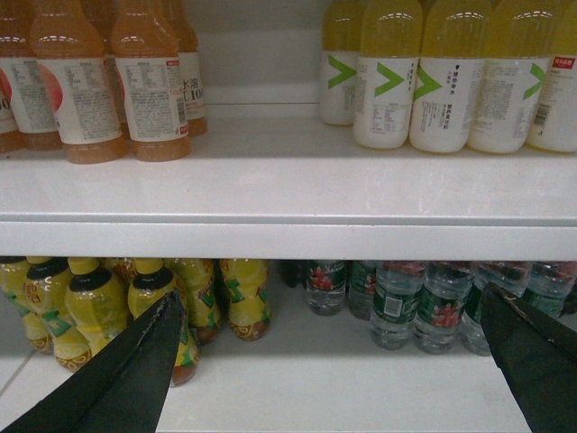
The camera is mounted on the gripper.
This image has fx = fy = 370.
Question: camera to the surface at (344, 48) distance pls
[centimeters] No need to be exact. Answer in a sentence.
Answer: From the lens, the surface at (344, 48) is about 47 cm away.

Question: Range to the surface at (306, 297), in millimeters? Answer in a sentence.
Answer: From the lens, the surface at (306, 297) is about 615 mm away.

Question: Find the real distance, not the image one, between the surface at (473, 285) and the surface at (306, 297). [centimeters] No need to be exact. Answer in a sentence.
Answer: The vector from the surface at (473, 285) to the surface at (306, 297) has a length of 26 cm.

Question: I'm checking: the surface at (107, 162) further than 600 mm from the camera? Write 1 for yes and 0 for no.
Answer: 0

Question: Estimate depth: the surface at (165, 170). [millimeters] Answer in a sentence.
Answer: Along the camera's viewing axis, the surface at (165, 170) is 370 mm out.

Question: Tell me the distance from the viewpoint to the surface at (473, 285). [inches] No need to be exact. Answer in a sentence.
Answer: The camera sees the surface at (473, 285) at a depth of 20 in.

